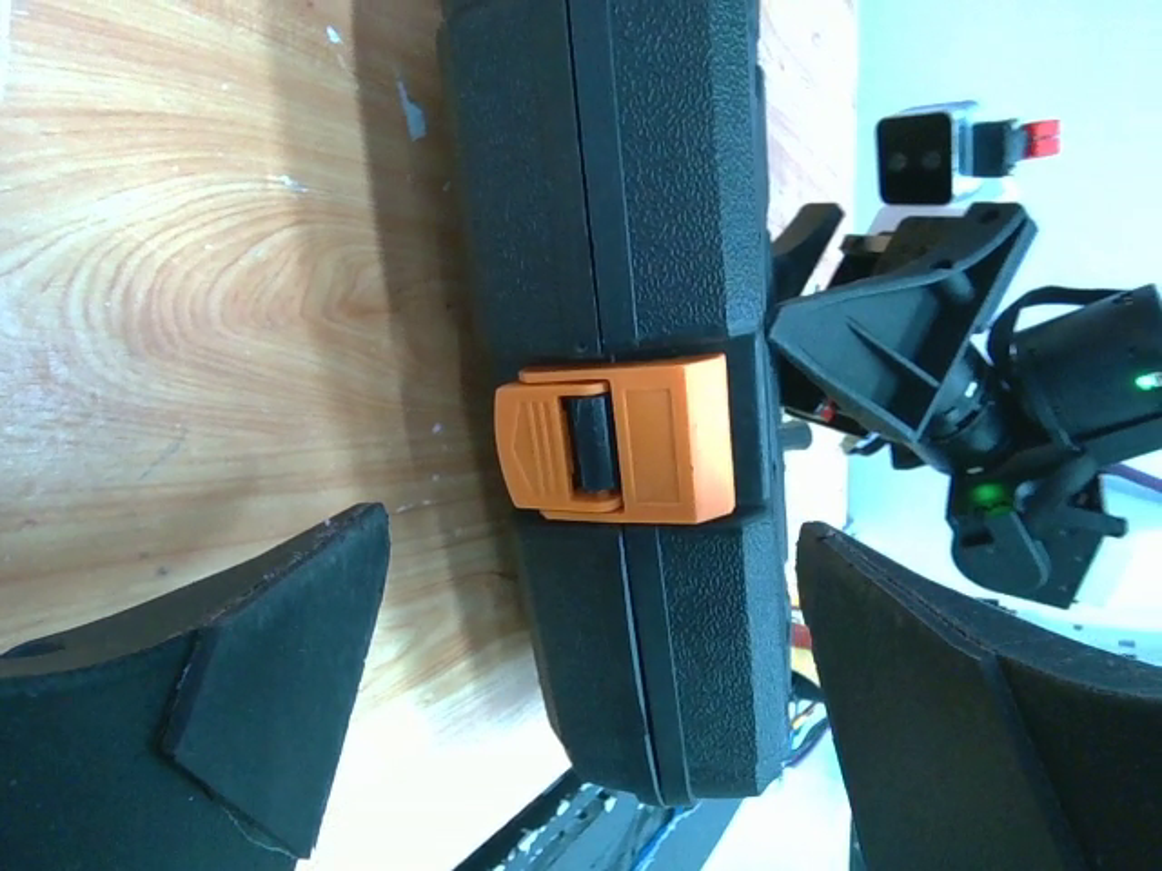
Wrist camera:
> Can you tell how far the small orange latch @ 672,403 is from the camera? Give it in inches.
About 6.1 inches from the camera.
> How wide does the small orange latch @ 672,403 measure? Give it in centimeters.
Around 3.7 centimeters across.
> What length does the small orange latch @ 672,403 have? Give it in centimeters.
Estimated 5.6 centimeters.
